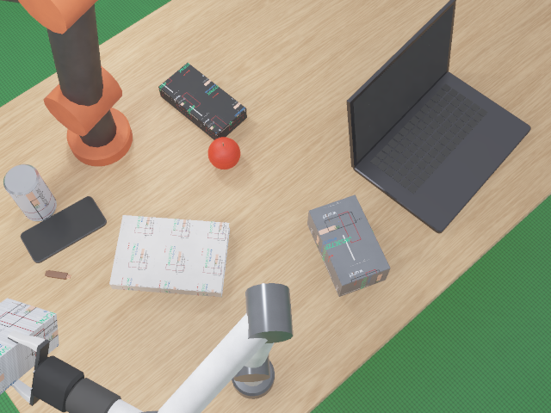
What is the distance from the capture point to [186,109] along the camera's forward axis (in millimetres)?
1438

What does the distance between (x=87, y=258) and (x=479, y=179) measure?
2.615 feet

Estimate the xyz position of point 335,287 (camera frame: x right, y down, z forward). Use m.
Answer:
(0.113, 0.154, 1.301)

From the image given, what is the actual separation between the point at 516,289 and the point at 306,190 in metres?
1.001

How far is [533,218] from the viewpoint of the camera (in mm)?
2190

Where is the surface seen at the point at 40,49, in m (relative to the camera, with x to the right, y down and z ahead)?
(-0.850, -0.567, 2.480)

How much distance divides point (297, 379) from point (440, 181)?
1.613 feet

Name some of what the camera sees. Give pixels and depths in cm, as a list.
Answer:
- laptop (428, 128): 144.7 cm
- phone (63, 229): 134.8 cm

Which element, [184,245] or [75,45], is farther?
[184,245]

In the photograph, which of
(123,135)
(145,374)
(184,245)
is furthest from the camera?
(123,135)

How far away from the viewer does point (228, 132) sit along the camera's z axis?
144.5cm

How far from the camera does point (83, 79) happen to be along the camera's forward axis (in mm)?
1171

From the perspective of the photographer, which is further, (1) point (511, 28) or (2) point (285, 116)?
(1) point (511, 28)

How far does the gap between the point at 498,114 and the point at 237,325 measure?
0.851 m

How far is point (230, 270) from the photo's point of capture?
1.320 meters

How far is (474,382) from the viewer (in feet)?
6.442

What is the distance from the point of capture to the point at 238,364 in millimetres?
888

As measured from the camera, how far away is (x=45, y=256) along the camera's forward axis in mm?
1322
